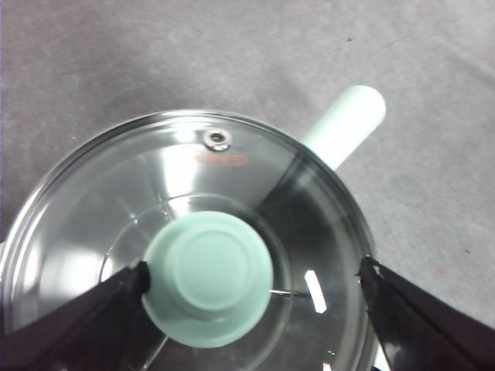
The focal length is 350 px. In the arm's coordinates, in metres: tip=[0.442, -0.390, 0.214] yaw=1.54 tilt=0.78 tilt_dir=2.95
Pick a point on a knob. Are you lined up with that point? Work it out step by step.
Knob: pixel (207, 277)
Going straight down, the gripper lands at: (256, 270)
Gap right in the picture ≈ -0.017 m
Gap up in the picture ≈ -0.004 m
Picture right, in the arm's axes = (cos(yaw), sin(yaw)) = (cos(1.54), sin(1.54)) = (0.031, 1.000)
Picture up, in the arm's axes = (-sin(yaw), cos(yaw)) = (-1.000, 0.031)
Move = gap right × picture right + gap up × picture up = -0.017 × (0.031, 1.000) + (-0.004) × (-1.000, 0.031) = (0.003, -0.017) m
Goal = tip + move = (0.442, -0.390) + (0.003, -0.017) = (0.445, -0.407) m
Distance to move = √(0.003² + (-0.017)²) = 0.017 m
Lined up (within 0.02 m)? 0.017 < 0.02, so yes
